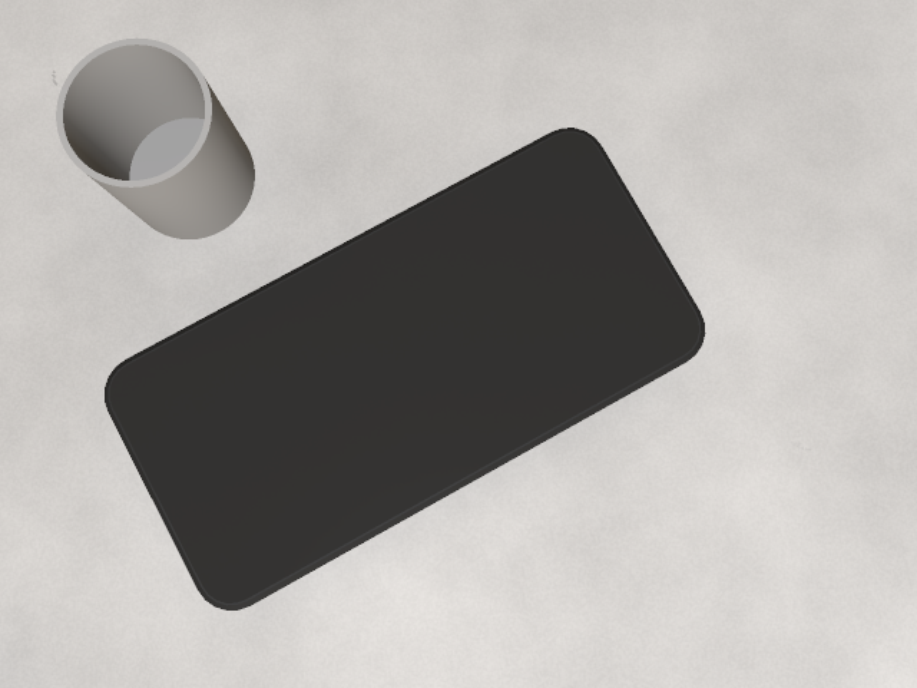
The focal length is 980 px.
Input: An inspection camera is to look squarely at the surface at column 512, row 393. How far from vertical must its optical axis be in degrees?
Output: 0°
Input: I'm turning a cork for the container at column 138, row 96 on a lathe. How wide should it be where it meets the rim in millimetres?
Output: 32 millimeters
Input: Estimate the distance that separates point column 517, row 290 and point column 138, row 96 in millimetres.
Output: 109 millimeters
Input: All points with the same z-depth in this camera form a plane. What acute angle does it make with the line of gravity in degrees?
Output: 82°
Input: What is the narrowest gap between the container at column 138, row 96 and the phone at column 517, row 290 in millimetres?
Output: 21 millimeters
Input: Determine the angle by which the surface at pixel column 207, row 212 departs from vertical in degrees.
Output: 0°
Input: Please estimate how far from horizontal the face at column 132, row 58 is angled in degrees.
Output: 90°
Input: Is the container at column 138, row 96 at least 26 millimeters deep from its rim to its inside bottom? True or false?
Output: True
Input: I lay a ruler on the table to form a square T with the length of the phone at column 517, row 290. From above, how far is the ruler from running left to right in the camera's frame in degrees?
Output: 60°
